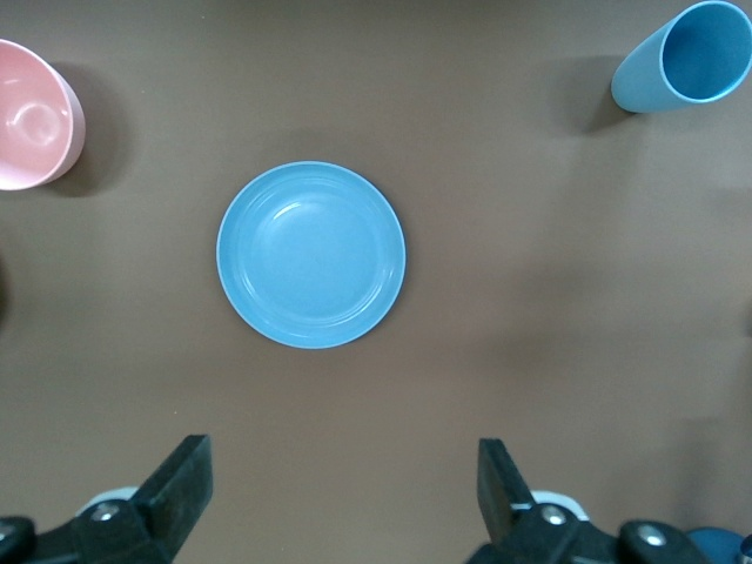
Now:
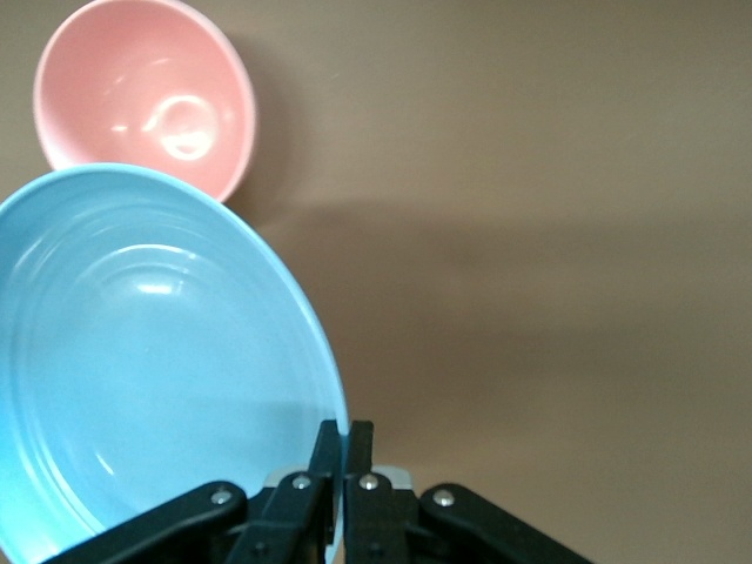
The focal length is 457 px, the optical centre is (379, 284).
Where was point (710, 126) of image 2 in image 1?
[383, 122]
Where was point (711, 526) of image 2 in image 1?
[425, 397]
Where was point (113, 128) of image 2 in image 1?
out of view
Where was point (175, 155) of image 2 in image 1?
[32, 141]
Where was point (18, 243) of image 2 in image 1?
out of view
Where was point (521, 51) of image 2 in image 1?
[259, 75]
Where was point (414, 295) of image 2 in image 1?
[205, 238]
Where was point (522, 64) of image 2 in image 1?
[261, 83]
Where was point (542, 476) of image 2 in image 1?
[307, 366]
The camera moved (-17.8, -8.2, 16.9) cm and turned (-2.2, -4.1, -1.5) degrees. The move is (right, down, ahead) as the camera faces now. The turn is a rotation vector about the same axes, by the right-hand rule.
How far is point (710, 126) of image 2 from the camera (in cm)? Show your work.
Match in image 1: (383, 122)
Lens distortion: small
Corrected for the turn = (383, 122) rotated by (2.2, 4.1, 1.5) degrees = (421, 102)
Disparity in x = 421 − 710 = -289 px
Pixels from centre = 421 − 379 = 42 px
Depth = (focal length × move right − pixels from centre × move ahead) ÷ disparity = (457 × (-17.8) − 42 × 16.9) ÷ (-289) = (-8134.6 − 709.8) ÷ (-289) = -8844.4 ÷ (-289) = 30.6 cm
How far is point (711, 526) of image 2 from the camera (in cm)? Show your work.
Match in image 1: (425, 397)
Lens distortion: small
Corrected for the turn = (425, 397) rotated by (2.2, 4.1, 1.5) degrees = (455, 381)
Disparity in x = 455 − 711 = -256 px
Pixels from centre = 455 − 379 = 76 px
Depth = (focal length × move right − pixels from centre × move ahead) ÷ disparity = (457 × (-17.8) − 76 × 16.9) ÷ (-256) = (-8134.6 − 1284.4) ÷ (-256) = -9419 ÷ (-256) = 36.8 cm
